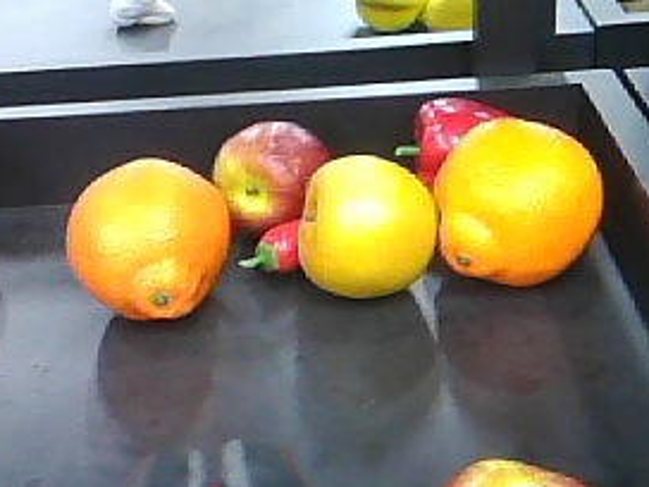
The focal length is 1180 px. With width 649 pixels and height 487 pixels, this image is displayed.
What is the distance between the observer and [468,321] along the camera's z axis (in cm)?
67.5

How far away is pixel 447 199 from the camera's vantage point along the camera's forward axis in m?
0.681

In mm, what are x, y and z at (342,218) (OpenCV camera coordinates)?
(10, -14, 657)

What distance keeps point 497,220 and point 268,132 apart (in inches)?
6.74

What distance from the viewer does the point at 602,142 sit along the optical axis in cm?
75.6

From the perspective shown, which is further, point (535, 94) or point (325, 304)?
point (535, 94)

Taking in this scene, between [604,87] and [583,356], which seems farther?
[604,87]

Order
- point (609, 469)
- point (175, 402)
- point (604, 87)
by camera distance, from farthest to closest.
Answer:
point (604, 87)
point (175, 402)
point (609, 469)

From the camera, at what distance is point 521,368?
2.061 feet

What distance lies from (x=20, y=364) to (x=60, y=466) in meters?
0.105

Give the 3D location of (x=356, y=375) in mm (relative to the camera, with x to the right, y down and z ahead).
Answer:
(17, 70, 629)

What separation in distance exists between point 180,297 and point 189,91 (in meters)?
0.308

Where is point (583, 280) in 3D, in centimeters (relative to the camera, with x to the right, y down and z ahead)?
(14.9, 2.1, 70.4)

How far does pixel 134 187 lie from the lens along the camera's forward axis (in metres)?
0.661

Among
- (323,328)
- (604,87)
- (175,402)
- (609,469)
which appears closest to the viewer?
(609,469)

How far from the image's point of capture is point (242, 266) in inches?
29.51

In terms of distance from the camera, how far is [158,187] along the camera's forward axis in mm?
662

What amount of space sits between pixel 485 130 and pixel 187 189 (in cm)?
17.6

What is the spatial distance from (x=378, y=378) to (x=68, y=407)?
16.5 cm

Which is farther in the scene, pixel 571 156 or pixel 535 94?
pixel 535 94

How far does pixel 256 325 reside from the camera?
26.87 inches

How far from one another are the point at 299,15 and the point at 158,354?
665mm

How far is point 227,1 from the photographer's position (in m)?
1.324
